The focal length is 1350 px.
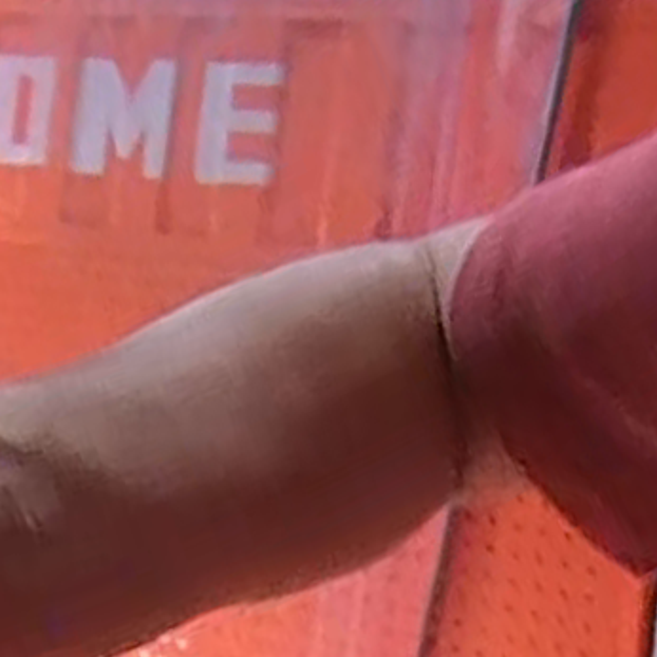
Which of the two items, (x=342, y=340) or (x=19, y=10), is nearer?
(x=342, y=340)

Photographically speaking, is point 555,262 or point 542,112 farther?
point 542,112

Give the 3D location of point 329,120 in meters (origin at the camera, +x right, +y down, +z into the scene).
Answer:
(0.001, -0.213, 1.379)

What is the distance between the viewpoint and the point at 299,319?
340mm

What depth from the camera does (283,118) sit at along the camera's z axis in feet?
4.46

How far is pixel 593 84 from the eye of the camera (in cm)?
117.4

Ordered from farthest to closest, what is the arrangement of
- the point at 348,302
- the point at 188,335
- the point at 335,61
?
the point at 335,61
the point at 348,302
the point at 188,335

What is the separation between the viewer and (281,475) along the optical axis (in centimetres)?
31.3

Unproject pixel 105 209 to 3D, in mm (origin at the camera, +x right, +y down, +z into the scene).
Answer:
(-243, -130, 1488)

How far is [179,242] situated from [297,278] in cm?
111.1

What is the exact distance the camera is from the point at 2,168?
158.3 centimetres

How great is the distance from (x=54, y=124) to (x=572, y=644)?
2.650 ft

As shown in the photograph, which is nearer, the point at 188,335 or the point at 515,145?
the point at 188,335

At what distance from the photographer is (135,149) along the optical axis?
1.48m

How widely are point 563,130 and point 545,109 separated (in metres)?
0.03

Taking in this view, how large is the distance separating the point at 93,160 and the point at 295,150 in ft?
0.98

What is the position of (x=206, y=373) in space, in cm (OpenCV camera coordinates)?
(-2.7, 1.0, 30.7)

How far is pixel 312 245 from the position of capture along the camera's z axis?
4.735 ft

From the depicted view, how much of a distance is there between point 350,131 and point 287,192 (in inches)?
3.57

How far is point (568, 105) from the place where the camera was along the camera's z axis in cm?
116.8

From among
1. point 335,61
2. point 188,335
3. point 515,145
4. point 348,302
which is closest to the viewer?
point 188,335

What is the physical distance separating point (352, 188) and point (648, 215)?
1.13 metres

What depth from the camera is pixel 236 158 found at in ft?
4.53
